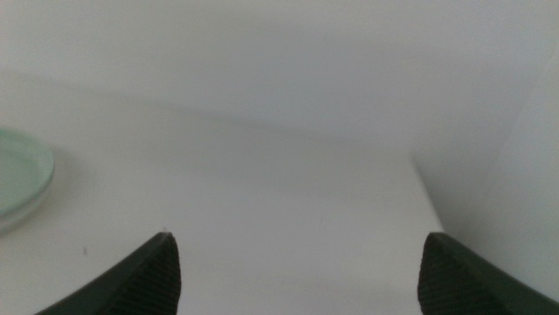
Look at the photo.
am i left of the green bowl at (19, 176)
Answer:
no
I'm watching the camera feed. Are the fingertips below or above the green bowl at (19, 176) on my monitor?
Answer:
below
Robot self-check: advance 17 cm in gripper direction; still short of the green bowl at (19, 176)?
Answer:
yes
